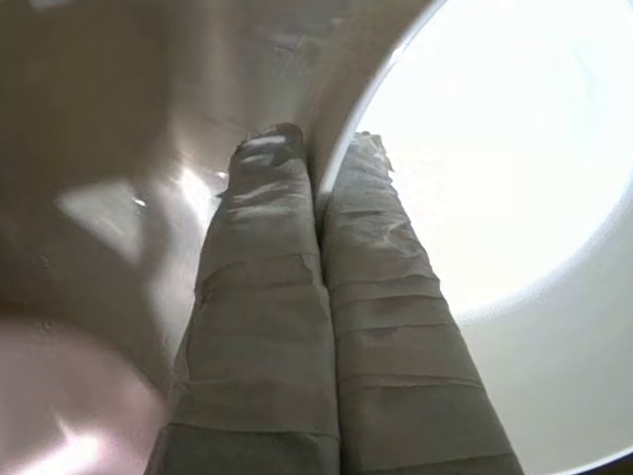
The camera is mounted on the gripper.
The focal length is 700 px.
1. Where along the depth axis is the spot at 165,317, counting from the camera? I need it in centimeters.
29.3 centimeters
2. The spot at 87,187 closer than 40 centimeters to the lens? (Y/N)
Y
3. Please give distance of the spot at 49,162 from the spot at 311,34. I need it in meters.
0.127 meters
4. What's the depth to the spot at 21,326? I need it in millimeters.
249 millimeters
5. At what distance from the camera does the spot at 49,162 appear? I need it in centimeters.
24.6 centimeters
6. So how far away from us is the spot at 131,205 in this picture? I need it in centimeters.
27.2 centimeters
